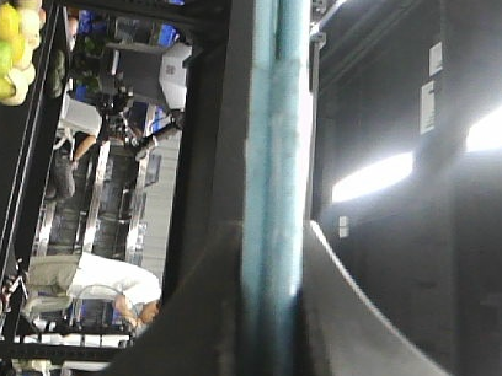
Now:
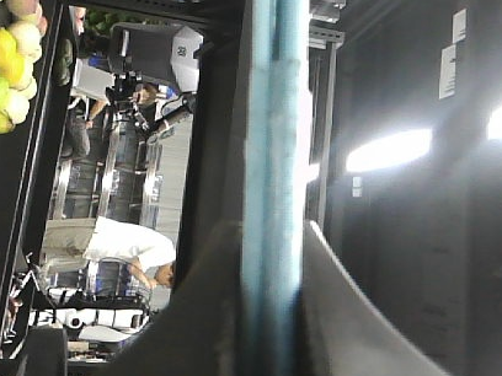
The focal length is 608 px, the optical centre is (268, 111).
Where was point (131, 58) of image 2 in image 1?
[122, 74]
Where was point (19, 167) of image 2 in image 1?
[16, 149]
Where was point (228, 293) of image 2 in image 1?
on the gripper
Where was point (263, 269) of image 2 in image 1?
moved
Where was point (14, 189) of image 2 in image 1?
[11, 170]
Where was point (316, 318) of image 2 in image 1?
on the gripper
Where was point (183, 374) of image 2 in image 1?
on the gripper
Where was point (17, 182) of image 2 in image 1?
[15, 163]
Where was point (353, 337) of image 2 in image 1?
on the gripper
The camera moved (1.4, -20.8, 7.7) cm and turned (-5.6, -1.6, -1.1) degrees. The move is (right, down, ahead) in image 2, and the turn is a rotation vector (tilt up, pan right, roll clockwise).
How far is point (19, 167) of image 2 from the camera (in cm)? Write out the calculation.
Same point in image 1: (16, 149)
Lens distortion: small
Without the rotation = (16, 149) rotated by (5.6, 1.6, 1.1) degrees = (36, 85)
Disparity in y = 85 - 167 = -82 px
Pixels from centre = 85 - 111 = -26 px
Depth = (focal length * move down - pixels from centre * move ahead) / disparity = (608 * (-20.8) - (-26) * 7.7) / (-82) = (-12646.4 - (-200.2)) / (-82) = -12446.2 / (-82) = 151.8 cm
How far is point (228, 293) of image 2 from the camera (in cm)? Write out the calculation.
Same point in image 1: it moves with the camera, so can't triangulate
Estimated depth ~ 9.1 cm
